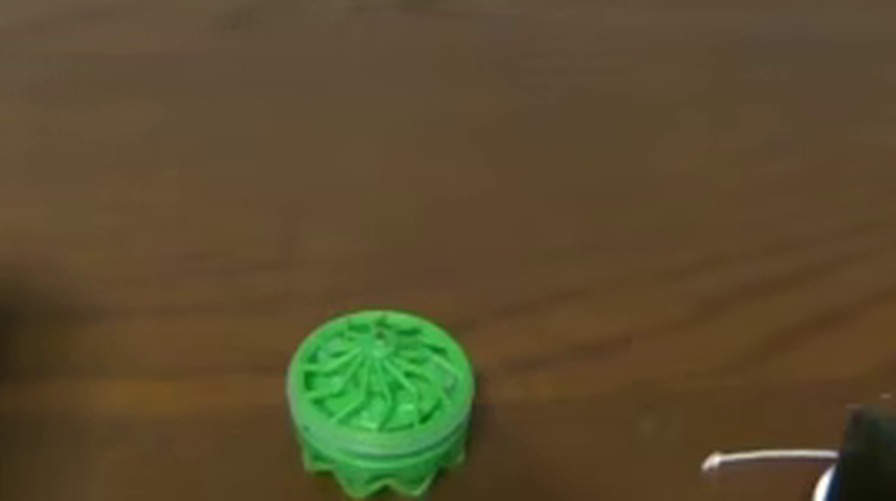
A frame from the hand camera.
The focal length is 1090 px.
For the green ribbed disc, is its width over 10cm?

No

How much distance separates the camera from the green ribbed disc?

About 29.7cm

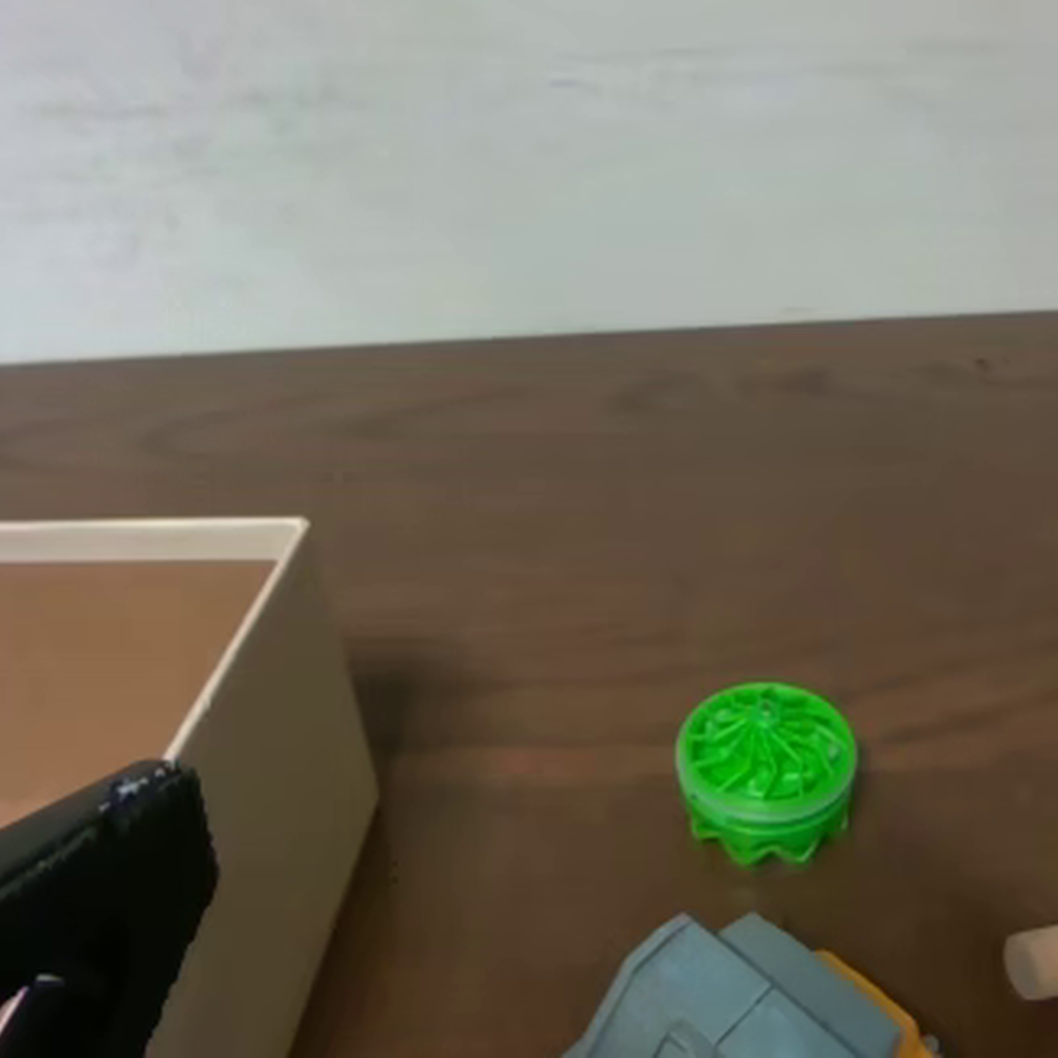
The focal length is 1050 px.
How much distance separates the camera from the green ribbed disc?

About 29.7cm

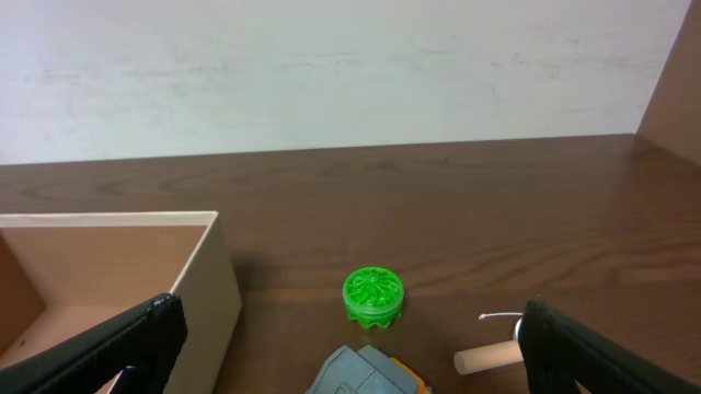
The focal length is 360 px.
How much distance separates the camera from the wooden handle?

About 25.3cm

